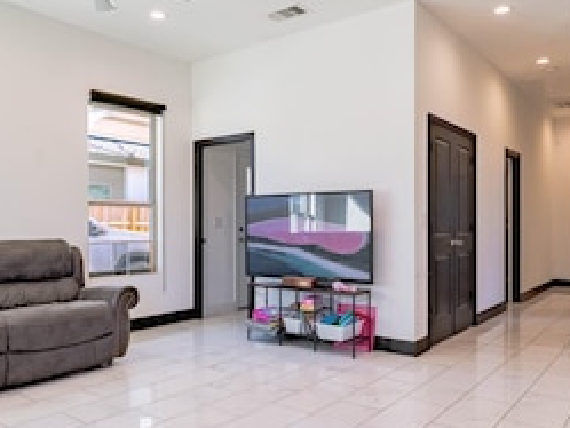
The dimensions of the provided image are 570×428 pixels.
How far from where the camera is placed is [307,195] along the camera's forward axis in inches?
189

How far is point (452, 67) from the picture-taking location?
522cm

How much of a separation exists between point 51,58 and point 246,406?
3.67 m

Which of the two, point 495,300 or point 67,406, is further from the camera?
point 495,300

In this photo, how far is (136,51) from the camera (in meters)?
5.67

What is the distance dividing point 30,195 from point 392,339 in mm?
3461

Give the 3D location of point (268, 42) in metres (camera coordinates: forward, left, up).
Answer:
(5.50, 0.16, 1.73)

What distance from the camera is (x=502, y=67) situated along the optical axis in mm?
6423

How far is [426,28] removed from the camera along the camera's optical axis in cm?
470

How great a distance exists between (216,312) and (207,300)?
0.74ft

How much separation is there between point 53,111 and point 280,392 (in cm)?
335

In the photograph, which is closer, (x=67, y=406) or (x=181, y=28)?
(x=67, y=406)

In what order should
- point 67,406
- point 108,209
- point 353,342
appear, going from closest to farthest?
point 67,406 → point 353,342 → point 108,209

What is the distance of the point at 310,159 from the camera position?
16.9 feet

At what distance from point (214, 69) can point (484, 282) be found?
3898mm

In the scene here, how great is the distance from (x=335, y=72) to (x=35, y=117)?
2.76 meters

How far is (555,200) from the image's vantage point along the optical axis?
8.62 m

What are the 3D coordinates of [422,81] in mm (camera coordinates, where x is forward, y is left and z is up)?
(4600, -1174, 1122)

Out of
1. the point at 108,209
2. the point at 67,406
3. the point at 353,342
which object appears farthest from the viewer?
the point at 108,209

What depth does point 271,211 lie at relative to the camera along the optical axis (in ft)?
16.5

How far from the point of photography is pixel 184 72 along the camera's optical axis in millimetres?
6164

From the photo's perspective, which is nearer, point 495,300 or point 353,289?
point 353,289

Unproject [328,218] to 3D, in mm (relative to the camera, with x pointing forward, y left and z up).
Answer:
(4691, -382, -55)
